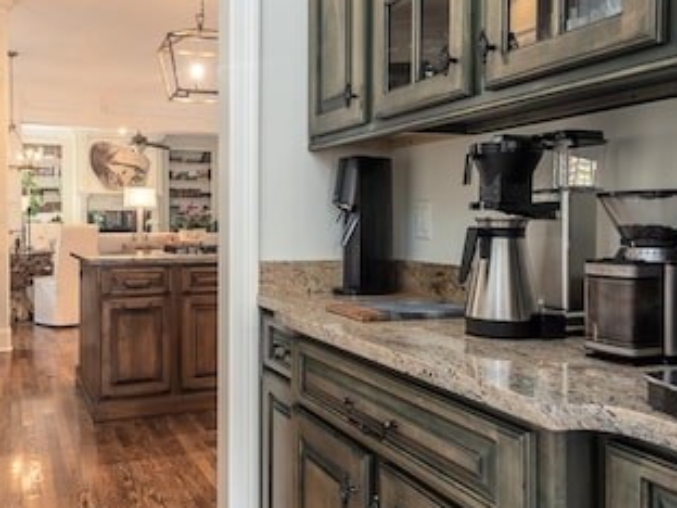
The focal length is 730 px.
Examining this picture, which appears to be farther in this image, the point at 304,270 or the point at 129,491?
the point at 129,491

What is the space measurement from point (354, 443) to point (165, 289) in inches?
111

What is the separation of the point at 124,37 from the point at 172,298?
3690 millimetres

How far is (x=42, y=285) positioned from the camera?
25.6 ft

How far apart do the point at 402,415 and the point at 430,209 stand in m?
1.11

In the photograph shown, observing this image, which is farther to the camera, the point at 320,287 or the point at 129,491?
the point at 129,491

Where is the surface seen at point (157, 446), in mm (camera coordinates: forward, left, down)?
(3534, 913, 966)

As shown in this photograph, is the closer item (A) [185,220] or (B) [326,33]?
(B) [326,33]

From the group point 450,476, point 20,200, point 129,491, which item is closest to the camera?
point 450,476

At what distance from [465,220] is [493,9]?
704 millimetres

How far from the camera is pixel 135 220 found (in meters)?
12.6

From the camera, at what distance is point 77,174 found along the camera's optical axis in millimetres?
12200

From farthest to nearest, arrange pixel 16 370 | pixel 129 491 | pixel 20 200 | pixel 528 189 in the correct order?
pixel 20 200 > pixel 16 370 > pixel 129 491 > pixel 528 189

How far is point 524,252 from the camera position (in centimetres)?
146

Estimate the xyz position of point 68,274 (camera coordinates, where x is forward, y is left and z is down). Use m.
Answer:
(7.59, 2.93, 0.22)

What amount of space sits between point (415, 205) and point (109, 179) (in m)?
11.0

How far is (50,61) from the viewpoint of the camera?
24.8 feet

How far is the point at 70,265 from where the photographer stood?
7592 millimetres

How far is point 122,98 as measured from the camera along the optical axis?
9.42 meters

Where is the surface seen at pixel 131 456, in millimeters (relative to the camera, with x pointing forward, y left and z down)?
(3347, 993, 971)

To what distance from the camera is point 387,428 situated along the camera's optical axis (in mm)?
1276

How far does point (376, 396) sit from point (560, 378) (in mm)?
366

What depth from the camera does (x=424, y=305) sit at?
1.96 metres
